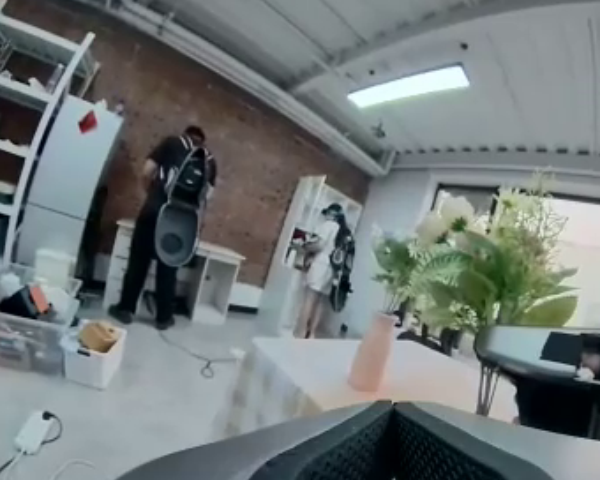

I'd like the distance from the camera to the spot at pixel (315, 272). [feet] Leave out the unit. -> 9.2
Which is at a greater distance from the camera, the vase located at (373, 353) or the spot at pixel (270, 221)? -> spot at pixel (270, 221)
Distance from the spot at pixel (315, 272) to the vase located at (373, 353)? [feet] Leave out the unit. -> 8.0
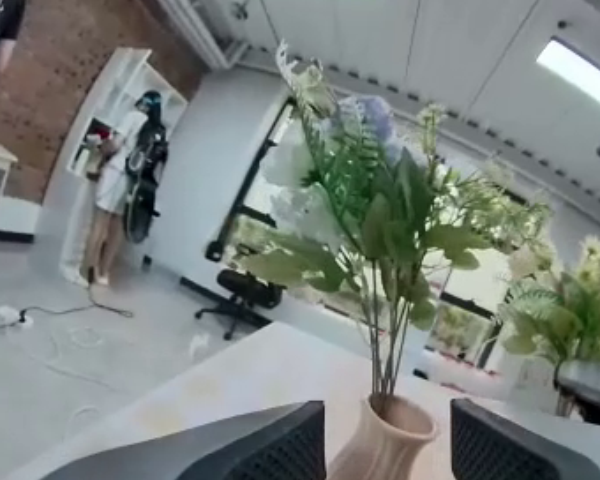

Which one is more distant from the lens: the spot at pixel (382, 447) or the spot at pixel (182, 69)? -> spot at pixel (182, 69)
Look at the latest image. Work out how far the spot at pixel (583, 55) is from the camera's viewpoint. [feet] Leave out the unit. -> 2.6
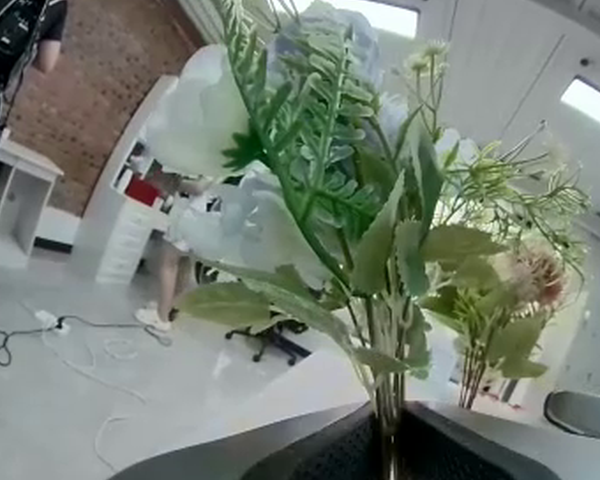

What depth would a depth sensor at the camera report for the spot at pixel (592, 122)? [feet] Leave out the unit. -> 4.0
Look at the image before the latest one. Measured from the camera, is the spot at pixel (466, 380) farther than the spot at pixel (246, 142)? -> no
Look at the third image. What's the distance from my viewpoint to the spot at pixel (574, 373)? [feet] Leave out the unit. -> 4.7
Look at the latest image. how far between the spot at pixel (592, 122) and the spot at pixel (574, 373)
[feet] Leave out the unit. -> 7.6
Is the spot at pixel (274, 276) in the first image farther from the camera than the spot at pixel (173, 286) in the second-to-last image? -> yes
